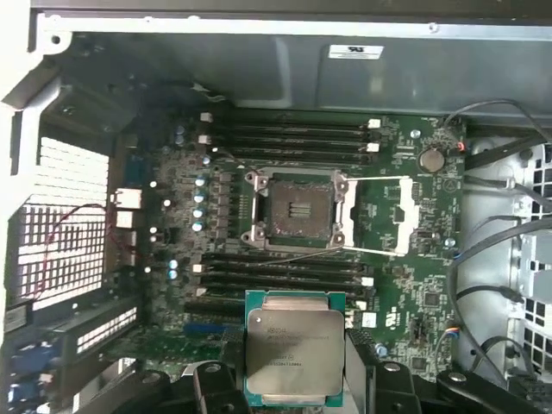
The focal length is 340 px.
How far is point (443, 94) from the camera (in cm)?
25.8
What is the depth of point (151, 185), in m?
0.317
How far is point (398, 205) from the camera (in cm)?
30.8
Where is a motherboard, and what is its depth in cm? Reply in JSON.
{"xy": [271, 200], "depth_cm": 31.4}
